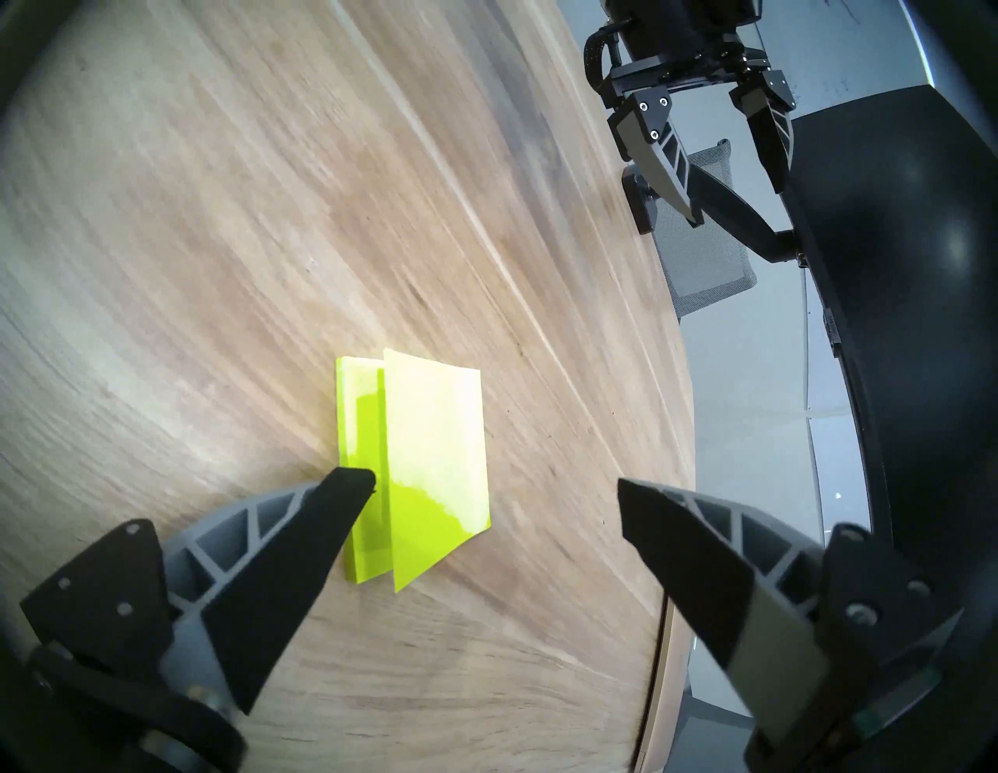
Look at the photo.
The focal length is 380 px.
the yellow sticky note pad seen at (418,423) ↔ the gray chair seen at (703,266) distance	1230 millimeters
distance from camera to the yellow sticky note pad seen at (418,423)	142 millimeters
